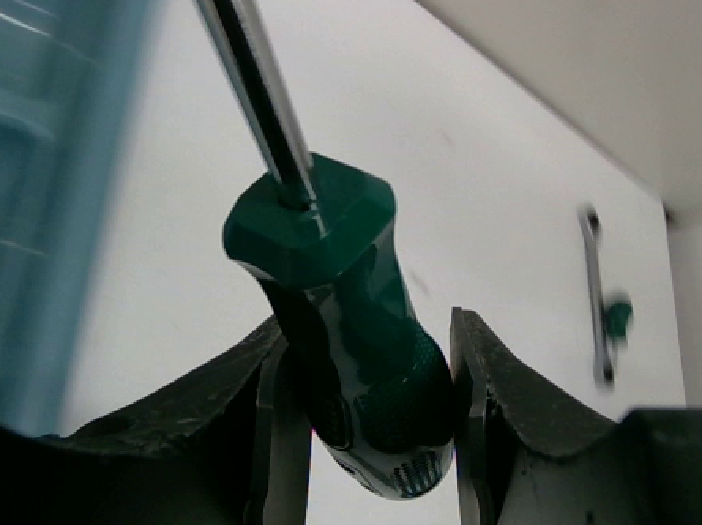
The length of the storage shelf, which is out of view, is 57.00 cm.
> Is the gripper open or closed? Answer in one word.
Closed
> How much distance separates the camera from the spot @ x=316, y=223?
8.5 cm
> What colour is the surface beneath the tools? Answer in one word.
White
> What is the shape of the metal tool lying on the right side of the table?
Long and thin, with wider ends
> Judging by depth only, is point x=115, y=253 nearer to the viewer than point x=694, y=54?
Yes
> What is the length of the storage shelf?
The storage shelf is 57.00 cm long.
